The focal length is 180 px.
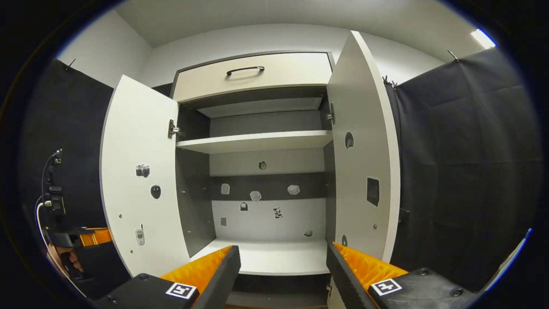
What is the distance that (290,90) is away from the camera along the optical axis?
0.236 metres

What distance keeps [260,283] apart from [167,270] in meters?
0.191

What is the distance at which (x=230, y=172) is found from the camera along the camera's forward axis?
0.369 metres

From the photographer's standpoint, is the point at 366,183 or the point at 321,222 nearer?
the point at 366,183

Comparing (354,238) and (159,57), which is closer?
(354,238)

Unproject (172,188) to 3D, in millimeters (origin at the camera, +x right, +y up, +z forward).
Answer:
(-150, -54, 224)

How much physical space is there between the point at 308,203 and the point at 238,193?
150 mm

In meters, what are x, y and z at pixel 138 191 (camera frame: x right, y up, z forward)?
(-0.155, -0.043, 0.151)

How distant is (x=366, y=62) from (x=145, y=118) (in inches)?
9.06

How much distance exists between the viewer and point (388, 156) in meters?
0.082

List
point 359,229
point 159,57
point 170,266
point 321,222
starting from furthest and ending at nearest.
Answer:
point 159,57 > point 321,222 > point 170,266 > point 359,229

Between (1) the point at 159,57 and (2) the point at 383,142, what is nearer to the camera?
(2) the point at 383,142

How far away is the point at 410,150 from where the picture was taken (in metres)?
0.465

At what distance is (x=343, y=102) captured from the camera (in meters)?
0.158

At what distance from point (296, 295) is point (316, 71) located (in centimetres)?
42.1

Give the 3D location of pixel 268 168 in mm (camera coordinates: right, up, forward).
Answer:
(-12, -32, 365)

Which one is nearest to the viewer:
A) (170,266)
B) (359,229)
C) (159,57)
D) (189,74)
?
(359,229)

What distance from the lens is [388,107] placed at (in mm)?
84

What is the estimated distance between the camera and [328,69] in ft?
0.728

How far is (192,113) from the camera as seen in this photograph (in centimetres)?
29.4

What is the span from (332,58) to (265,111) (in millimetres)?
185

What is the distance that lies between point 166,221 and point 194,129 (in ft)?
0.623

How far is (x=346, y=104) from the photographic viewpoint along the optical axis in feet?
0.483
